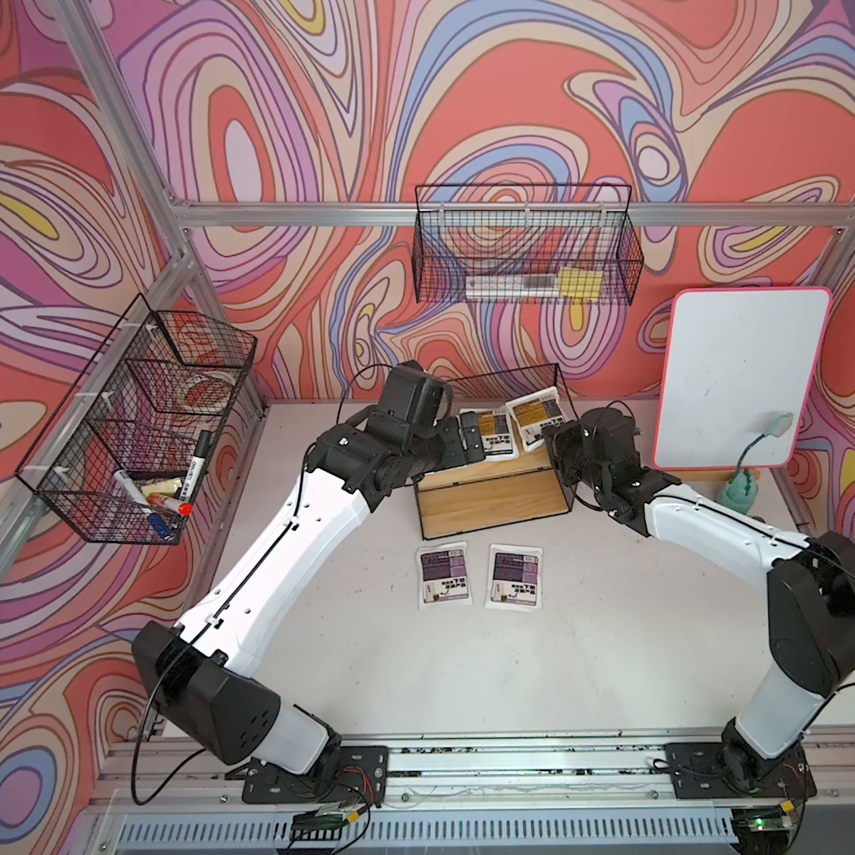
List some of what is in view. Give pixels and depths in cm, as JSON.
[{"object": "pink framed whiteboard", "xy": [726, 374], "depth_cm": 96.3}]
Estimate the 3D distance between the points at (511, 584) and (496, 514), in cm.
15.2
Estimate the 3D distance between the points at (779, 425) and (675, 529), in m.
0.452
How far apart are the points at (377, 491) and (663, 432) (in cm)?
66.6
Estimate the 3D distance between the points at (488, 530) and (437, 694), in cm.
30.5
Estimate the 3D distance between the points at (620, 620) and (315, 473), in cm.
62.9
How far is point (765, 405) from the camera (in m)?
0.993
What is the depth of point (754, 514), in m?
1.019
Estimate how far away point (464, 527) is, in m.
1.007
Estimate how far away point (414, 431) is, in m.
0.569
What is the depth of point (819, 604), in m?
0.472
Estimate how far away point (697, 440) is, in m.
1.016
